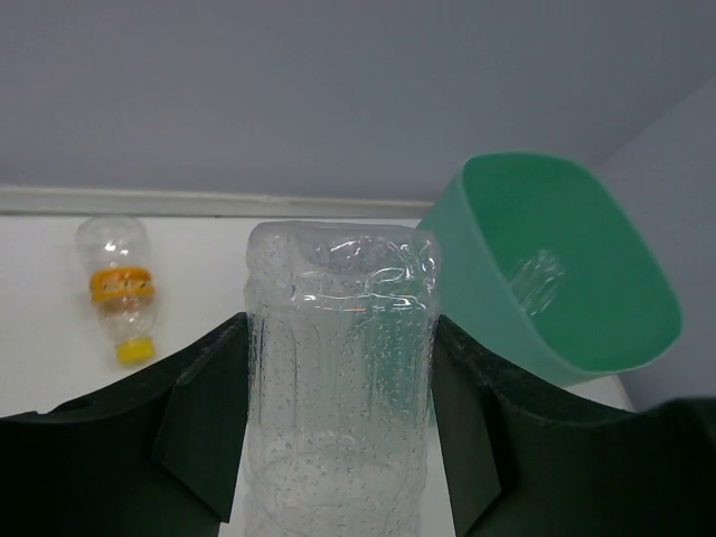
**Tell me how far into the scene the point at (434, 454) sits, measured from the camera. [m] Round it.**
0.53

**Which is closer: the point at (398, 471), the point at (318, 181)?**
point at (398, 471)

**Where in the image do you see the bin, and how far from the camera (in m)?**
(604, 257), 0.46m

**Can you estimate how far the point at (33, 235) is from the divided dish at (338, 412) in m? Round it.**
divided dish not visible

